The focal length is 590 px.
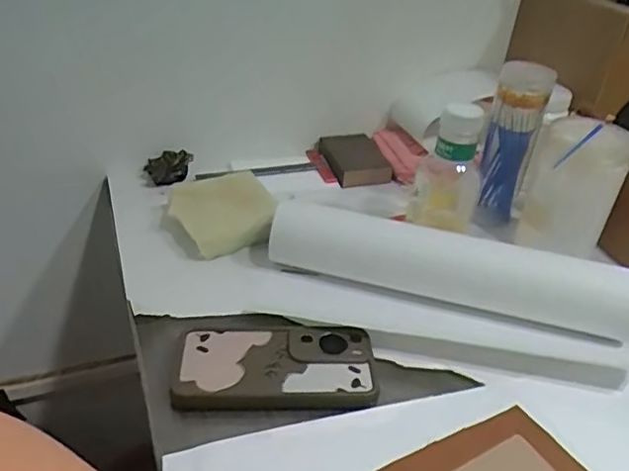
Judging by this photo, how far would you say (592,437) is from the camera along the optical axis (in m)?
0.453

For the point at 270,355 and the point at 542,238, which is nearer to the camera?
the point at 270,355

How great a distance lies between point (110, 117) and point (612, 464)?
48.3 cm

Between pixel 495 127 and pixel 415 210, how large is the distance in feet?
0.428

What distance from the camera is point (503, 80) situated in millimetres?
619

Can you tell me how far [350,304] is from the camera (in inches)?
22.27

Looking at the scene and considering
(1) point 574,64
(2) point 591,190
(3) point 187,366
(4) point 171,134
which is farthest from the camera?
(1) point 574,64

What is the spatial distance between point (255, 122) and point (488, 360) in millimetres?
441

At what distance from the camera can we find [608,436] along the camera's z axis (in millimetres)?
454

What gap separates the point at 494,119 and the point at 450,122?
103 mm

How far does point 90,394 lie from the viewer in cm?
86.5

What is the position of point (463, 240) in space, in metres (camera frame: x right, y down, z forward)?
(0.141, 0.005, 0.557)

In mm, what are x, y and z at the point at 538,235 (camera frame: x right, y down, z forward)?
(237, 1, 621)

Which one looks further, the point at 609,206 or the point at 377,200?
the point at 377,200

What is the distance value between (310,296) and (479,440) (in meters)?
0.213

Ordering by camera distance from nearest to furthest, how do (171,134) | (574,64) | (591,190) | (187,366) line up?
(187,366) < (591,190) < (171,134) < (574,64)

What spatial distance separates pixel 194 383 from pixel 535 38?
65.5 cm

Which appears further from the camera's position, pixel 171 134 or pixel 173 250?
pixel 171 134

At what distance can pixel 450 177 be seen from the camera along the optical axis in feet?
2.016

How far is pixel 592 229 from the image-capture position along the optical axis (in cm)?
61.0

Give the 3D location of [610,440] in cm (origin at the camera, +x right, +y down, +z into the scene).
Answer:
(22.8, 15.8, 45.2)

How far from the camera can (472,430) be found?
452 millimetres

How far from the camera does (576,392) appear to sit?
1.594 ft
